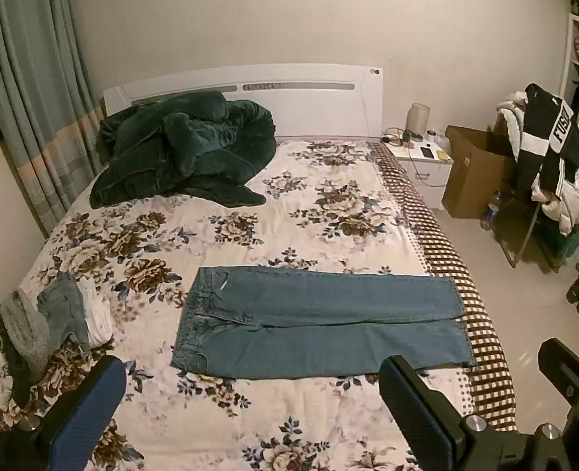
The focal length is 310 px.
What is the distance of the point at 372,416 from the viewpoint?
2.048 feet

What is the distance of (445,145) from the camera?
6.299ft

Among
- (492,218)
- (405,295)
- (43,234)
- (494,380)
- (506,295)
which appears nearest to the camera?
(494,380)

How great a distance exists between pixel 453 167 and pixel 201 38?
6.098ft

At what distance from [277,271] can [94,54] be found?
72.60 inches

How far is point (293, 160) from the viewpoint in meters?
1.606

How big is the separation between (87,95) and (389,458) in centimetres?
231.1

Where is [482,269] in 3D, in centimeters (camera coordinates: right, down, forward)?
(124.1, 18.3, 166.1)

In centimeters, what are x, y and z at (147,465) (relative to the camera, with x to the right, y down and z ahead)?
(-31.4, 52.9, 50.1)

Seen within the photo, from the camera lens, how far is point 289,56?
1.645 m

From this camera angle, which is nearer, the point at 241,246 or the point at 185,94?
the point at 241,246

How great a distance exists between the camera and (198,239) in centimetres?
109.0

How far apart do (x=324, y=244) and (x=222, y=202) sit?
477 millimetres

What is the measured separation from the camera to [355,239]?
1.107m

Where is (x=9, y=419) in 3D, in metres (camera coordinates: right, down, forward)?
(-0.794, 0.518, 0.471)

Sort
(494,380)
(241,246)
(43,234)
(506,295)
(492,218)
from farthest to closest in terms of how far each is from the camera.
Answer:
(492,218), (506,295), (43,234), (241,246), (494,380)

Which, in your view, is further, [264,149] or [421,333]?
[264,149]

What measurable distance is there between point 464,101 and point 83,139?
2.618 metres

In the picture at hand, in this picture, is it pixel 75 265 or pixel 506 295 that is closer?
pixel 75 265

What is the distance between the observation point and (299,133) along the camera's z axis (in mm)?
1910

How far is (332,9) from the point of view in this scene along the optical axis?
1465mm

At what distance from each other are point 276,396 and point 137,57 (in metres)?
1.978

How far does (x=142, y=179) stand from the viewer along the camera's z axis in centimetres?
127.0
